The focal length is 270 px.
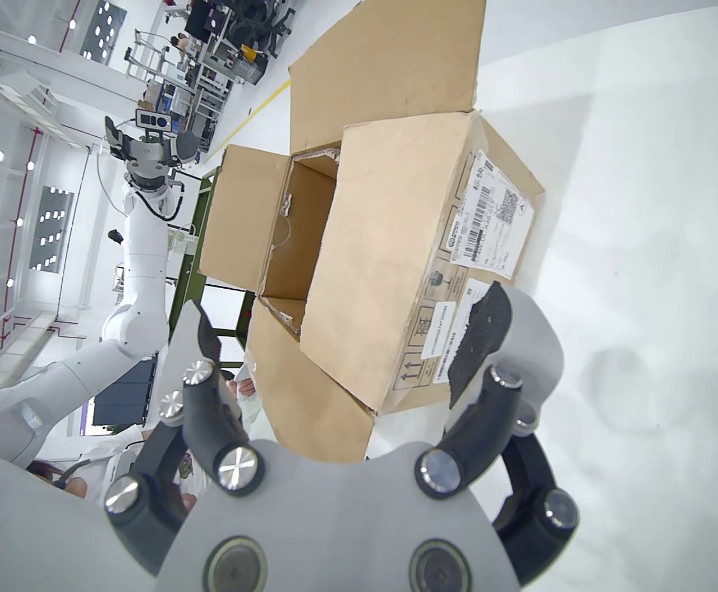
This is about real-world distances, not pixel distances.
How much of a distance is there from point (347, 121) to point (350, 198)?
0.317 feet

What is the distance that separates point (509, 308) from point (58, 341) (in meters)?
7.553

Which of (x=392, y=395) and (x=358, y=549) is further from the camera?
(x=392, y=395)

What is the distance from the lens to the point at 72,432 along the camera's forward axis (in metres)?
3.957

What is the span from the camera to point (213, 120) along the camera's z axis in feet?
16.355

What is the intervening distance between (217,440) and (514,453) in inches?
3.22

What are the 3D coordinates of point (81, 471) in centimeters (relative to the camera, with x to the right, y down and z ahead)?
(-70.2, 49.2, 63.0)

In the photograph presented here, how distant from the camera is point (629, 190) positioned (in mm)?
214

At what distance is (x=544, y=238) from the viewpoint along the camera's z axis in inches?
10.50

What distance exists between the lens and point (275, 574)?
0.140ft

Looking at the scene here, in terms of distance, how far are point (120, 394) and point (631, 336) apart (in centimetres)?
564.4

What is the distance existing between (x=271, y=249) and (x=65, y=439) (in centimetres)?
622.9

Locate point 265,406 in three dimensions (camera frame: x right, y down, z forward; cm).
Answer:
(-11.0, 16.1, 34.7)

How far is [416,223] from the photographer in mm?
195

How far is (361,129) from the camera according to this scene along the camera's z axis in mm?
247

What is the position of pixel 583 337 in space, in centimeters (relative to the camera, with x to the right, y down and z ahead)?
(21.5, 4.8, 23.0)

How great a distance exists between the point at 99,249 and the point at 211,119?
343.3 centimetres

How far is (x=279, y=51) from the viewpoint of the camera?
3442mm

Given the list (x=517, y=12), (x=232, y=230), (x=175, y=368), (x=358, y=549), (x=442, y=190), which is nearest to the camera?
(x=358, y=549)

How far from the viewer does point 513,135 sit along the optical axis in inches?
11.86

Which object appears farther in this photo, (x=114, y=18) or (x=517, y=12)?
(x=114, y=18)

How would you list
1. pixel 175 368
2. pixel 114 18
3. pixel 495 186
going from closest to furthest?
1. pixel 175 368
2. pixel 495 186
3. pixel 114 18

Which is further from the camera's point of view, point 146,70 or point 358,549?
point 146,70
